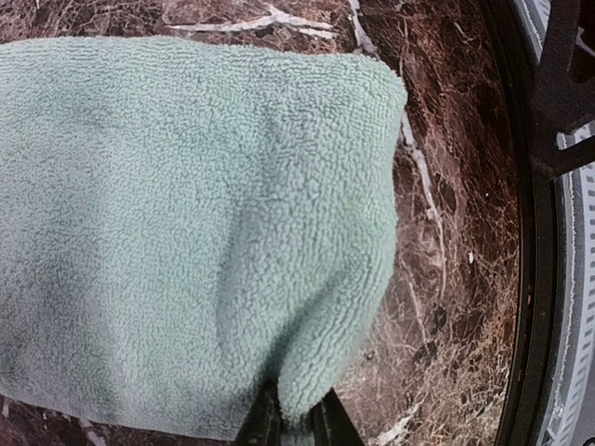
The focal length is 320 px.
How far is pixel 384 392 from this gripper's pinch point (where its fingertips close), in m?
0.052

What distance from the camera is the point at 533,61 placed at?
16.3 cm

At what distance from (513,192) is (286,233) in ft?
0.456

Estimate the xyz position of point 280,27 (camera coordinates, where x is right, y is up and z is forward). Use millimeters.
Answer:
(-4, 84, 119)

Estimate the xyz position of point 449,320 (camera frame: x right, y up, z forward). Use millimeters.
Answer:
(74, -44, 131)

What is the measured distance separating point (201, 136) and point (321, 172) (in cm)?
3.8

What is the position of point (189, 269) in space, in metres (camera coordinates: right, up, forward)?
(-0.030, -0.014, 0.091)

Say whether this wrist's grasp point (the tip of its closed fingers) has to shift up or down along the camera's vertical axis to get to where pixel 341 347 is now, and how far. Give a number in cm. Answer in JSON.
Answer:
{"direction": "up", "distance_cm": 2.1}

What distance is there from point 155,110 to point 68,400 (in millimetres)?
104

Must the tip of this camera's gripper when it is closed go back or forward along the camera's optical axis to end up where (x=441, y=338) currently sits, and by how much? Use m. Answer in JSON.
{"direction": "forward", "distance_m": 0.037}

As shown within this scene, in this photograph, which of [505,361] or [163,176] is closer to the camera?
[163,176]

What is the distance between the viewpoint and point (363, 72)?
87mm

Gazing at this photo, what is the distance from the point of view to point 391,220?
9.1 cm

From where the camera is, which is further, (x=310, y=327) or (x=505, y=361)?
(x=505, y=361)

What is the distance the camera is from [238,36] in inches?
4.50

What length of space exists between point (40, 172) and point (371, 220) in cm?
10.6

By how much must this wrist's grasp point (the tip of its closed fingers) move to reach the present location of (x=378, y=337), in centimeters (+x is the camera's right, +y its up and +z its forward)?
(3.4, 0.8, 2.9)

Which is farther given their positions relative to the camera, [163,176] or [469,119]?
[469,119]

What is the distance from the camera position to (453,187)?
0.135 m

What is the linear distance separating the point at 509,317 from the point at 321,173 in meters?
0.140

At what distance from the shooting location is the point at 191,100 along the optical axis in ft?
0.301

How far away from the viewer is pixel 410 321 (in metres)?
0.126

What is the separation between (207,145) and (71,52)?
0.199 feet

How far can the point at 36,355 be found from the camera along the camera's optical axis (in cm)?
7.8

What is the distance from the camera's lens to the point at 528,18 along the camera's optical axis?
16.4 centimetres
